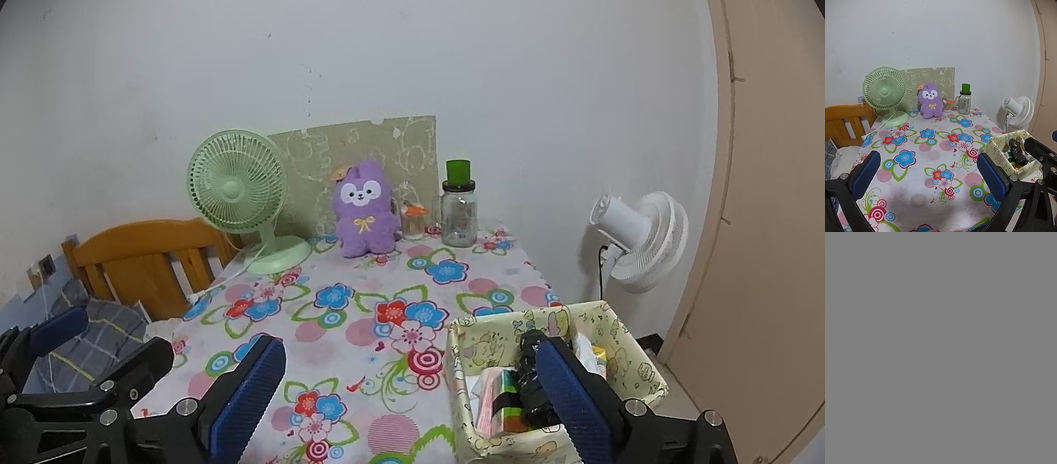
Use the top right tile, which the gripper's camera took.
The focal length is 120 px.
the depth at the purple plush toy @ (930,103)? 676 millimeters.
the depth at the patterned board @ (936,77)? 738 millimeters.
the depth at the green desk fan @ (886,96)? 512 millimeters.
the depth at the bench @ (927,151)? 451 millimeters.
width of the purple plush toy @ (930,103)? 128 millimeters.
